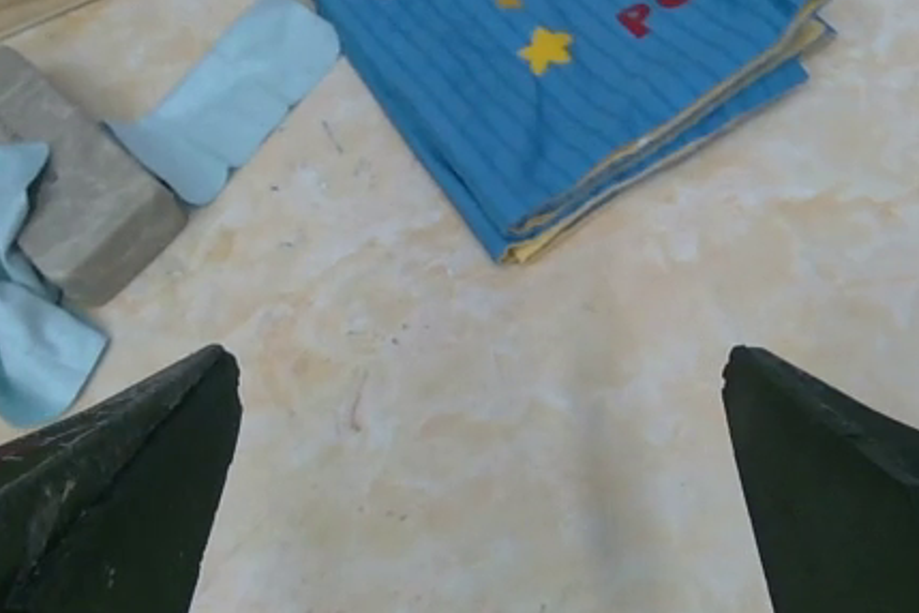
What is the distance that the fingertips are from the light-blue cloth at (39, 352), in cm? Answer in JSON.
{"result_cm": 31.6}
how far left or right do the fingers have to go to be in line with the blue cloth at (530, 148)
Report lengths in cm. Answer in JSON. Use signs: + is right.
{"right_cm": 1.4}
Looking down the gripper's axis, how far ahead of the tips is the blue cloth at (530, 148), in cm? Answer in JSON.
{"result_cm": 19.2}
